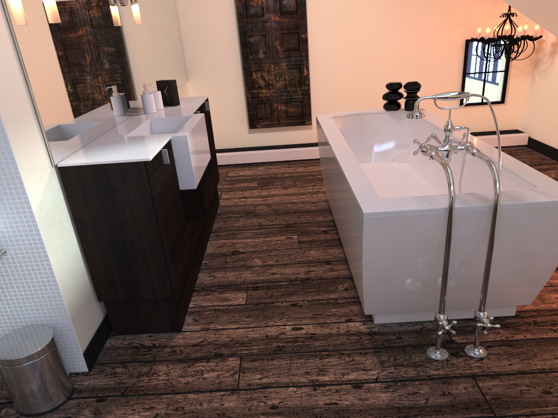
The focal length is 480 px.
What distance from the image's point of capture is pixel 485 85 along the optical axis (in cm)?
488

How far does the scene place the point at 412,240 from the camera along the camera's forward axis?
5.94 ft

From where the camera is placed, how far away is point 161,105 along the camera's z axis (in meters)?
3.05

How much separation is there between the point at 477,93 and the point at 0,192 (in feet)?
15.0

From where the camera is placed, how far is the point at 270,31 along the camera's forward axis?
4.61 metres

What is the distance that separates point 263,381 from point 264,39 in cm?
364

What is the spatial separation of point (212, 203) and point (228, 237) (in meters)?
0.37

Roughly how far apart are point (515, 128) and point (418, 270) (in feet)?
12.8

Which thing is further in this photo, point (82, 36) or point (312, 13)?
point (312, 13)

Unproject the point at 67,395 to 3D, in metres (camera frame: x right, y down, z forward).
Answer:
(-0.83, 0.66, 1.90)

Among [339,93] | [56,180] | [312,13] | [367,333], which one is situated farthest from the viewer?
[339,93]

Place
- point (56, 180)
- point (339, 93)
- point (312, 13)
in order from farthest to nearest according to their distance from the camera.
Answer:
1. point (339, 93)
2. point (312, 13)
3. point (56, 180)

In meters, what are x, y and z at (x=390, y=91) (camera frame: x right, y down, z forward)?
(0.82, -1.00, 3.54)

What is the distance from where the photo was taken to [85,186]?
192 centimetres

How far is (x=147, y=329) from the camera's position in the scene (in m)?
2.27

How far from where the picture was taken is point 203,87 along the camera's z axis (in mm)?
4865

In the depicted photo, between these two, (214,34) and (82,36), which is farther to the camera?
(214,34)

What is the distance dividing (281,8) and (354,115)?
1.62m

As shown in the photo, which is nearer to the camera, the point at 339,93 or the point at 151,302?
the point at 151,302

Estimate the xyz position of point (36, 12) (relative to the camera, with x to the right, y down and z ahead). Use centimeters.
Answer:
(-92, -82, 183)

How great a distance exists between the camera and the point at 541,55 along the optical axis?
4589 mm

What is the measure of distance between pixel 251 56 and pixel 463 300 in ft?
11.3

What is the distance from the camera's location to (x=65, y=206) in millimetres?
1951
